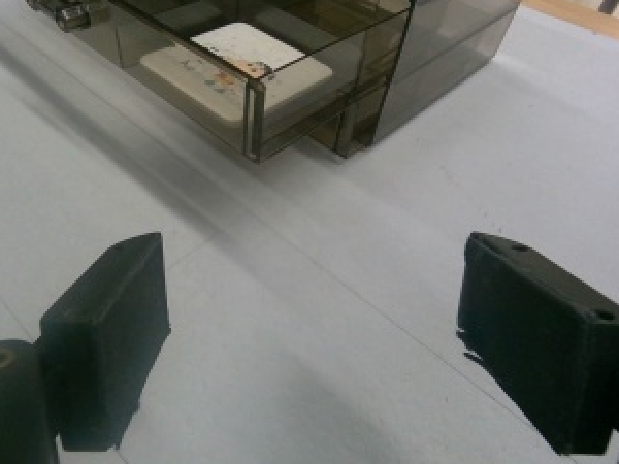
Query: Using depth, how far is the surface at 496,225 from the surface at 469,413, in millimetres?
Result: Roughly 88 millimetres.
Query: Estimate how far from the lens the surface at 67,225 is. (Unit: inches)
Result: It's about 6.8 inches away.
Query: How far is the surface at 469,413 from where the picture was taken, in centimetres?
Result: Around 14.8 centimetres.
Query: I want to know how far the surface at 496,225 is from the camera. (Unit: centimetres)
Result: It's roughly 20.3 centimetres from the lens.
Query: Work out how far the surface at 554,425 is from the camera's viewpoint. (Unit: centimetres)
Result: It's 7.5 centimetres away.
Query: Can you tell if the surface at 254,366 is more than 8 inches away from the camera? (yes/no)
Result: no
